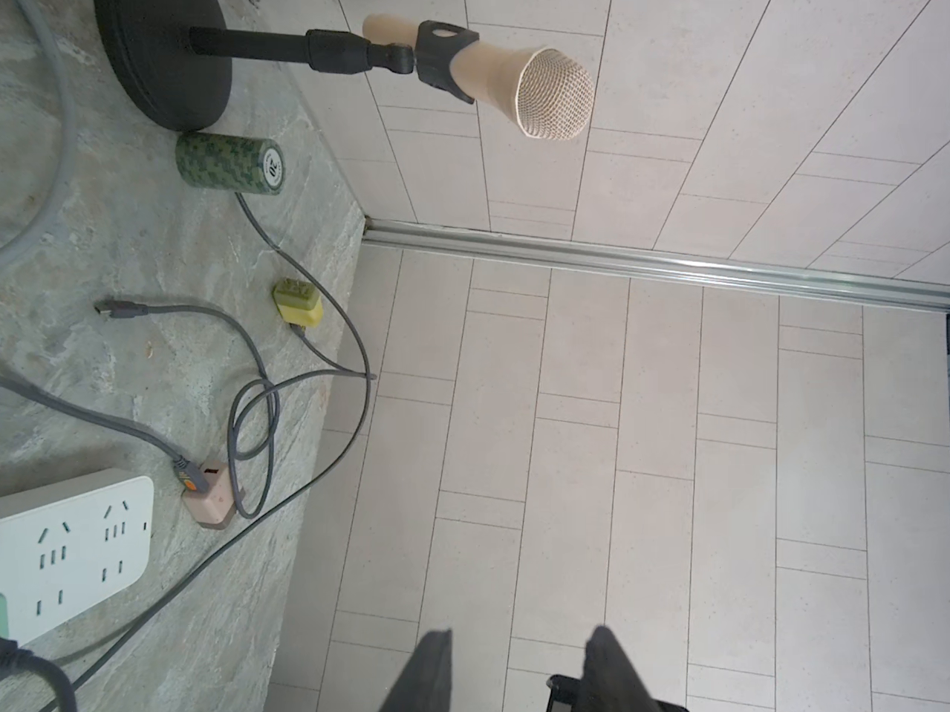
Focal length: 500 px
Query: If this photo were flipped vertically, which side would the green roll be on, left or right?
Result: Left
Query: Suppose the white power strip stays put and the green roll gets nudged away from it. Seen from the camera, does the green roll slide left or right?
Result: Right
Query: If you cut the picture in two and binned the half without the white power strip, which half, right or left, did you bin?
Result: Right
